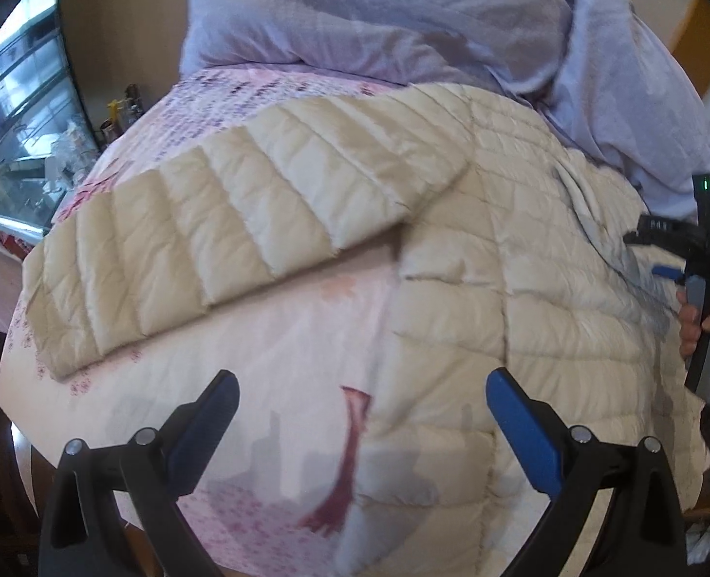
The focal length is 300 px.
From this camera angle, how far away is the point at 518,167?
264 mm

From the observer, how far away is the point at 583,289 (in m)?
0.20

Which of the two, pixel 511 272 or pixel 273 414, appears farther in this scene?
pixel 511 272

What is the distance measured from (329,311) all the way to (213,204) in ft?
0.38

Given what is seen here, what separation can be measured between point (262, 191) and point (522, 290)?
0.20 m

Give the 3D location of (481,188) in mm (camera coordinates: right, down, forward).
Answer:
(110, -88, 235)

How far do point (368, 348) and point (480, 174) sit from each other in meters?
0.19

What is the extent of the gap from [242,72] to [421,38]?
252 millimetres

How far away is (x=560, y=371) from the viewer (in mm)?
163

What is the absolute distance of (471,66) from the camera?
0.31 metres

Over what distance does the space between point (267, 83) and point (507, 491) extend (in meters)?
0.48

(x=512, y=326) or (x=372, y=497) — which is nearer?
(x=372, y=497)

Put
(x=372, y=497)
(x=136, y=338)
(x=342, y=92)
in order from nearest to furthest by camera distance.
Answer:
(x=372, y=497) → (x=136, y=338) → (x=342, y=92)

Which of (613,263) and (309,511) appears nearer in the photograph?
(309,511)

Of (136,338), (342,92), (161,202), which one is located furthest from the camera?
(342,92)

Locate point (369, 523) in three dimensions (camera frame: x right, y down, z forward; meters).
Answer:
(0.006, 0.116, 0.114)

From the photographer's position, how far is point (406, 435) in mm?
140

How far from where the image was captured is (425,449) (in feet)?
0.45

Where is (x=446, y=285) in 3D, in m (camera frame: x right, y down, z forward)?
(0.057, -0.002, 0.183)

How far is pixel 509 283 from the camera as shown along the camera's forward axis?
0.19 meters

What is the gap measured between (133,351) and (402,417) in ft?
0.56

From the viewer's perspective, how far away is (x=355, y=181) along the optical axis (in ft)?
0.61

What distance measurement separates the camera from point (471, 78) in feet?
1.04
